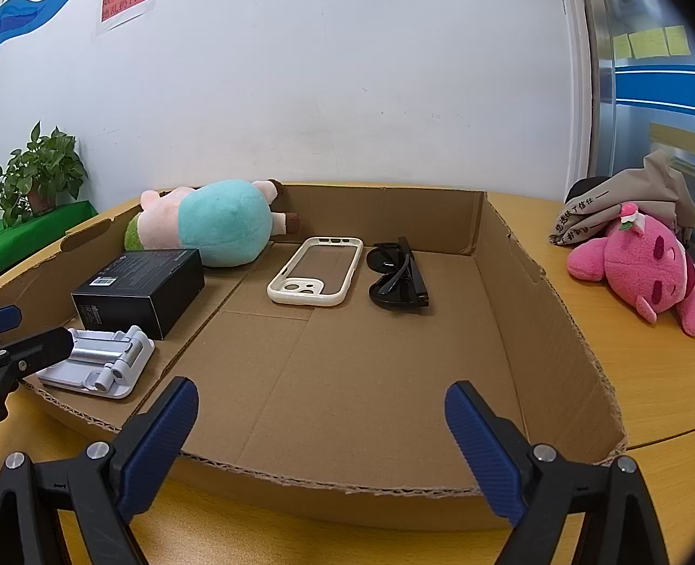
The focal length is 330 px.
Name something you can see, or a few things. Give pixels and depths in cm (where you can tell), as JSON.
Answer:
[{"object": "pink plush", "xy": [638, 272]}, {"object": "cardboard tray", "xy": [550, 315], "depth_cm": 17.8}]

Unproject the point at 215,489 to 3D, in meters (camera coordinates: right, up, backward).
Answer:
(-0.064, -0.104, -0.133)

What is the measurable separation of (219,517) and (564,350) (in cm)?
20.7

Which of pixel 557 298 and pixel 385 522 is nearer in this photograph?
pixel 385 522

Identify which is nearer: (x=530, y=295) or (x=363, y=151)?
(x=530, y=295)

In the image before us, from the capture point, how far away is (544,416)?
6.37 inches

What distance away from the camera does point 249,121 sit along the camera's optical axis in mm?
820

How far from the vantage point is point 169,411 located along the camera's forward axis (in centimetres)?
8.1

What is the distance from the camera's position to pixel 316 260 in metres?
0.376

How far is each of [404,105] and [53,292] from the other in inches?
32.80

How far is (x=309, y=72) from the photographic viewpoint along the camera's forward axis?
0.742m

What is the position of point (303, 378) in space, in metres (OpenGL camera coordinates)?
(-0.029, -0.066, -0.219)

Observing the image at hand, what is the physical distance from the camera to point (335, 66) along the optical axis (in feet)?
2.388

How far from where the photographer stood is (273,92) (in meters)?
0.775

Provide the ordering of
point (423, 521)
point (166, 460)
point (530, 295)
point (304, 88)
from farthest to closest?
point (304, 88)
point (530, 295)
point (423, 521)
point (166, 460)

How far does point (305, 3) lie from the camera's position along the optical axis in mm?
640

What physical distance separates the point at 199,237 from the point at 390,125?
0.658m

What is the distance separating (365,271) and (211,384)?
205mm
